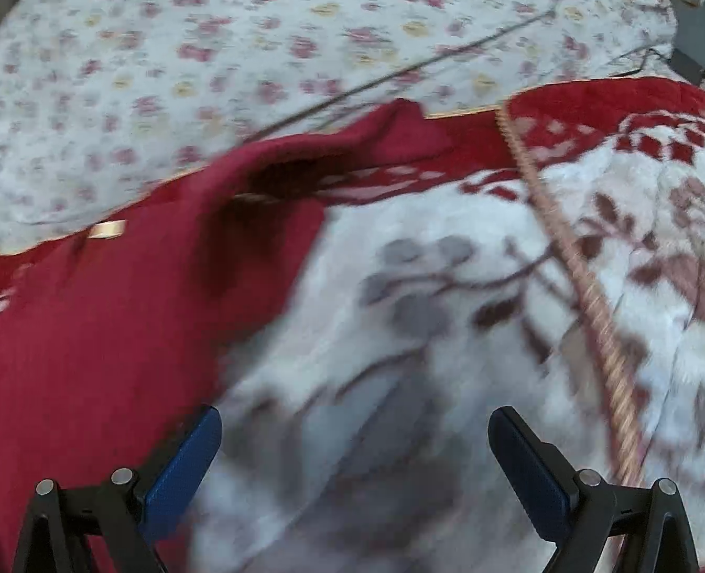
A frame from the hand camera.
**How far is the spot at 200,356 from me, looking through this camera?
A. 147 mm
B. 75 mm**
A

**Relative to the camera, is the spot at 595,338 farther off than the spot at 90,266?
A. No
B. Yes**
A

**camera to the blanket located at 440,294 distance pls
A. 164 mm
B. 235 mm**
A

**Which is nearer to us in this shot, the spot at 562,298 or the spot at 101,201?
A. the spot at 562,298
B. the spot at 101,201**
A

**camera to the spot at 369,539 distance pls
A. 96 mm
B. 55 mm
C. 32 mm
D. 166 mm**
A

